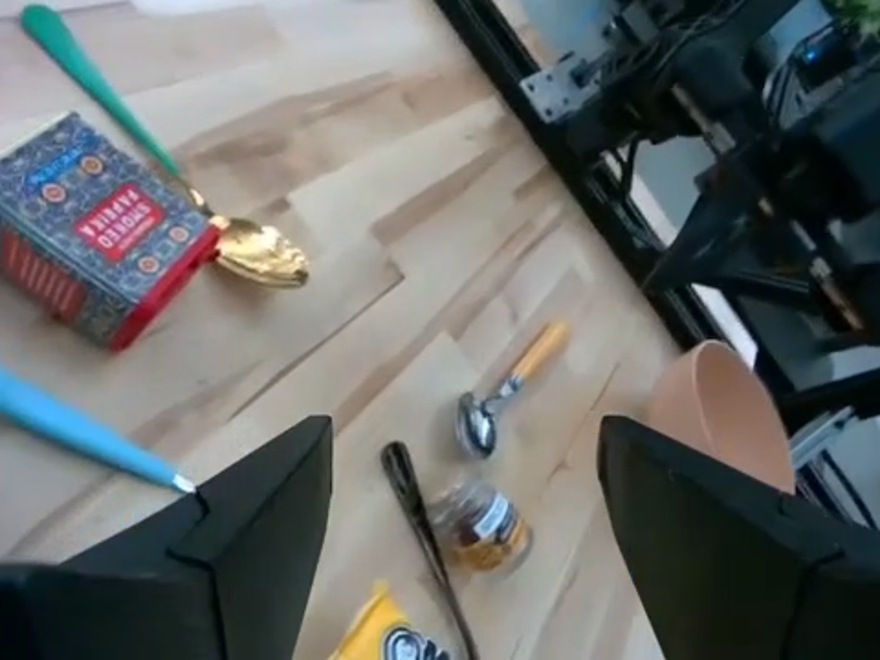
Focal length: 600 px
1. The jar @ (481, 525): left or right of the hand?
right
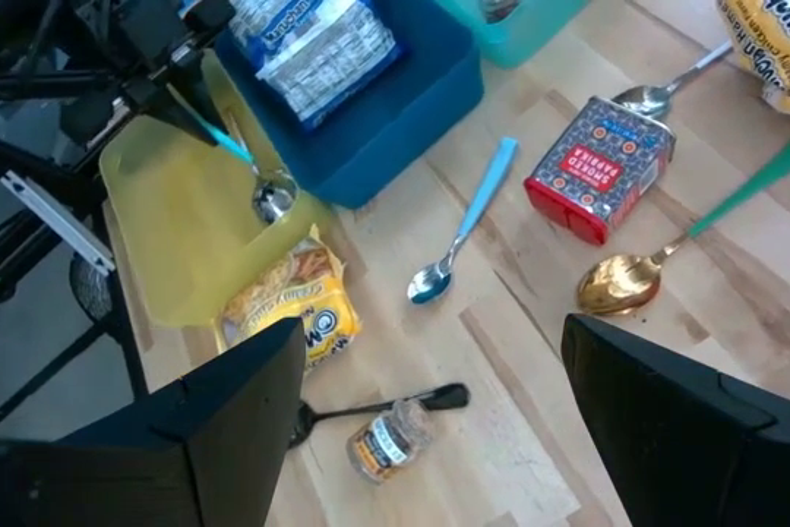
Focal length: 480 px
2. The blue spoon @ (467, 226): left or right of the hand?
right
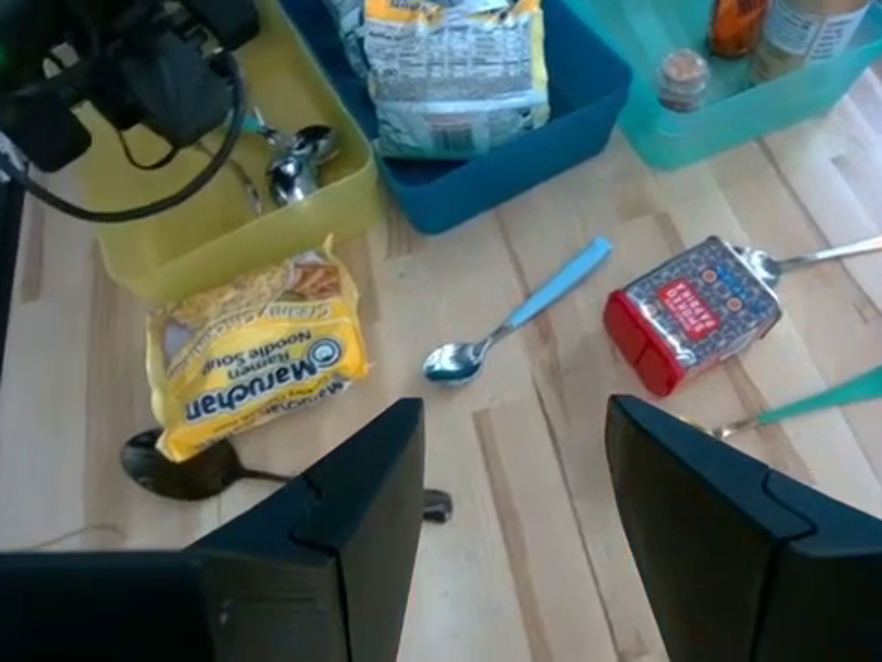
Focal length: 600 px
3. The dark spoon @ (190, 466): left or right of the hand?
left
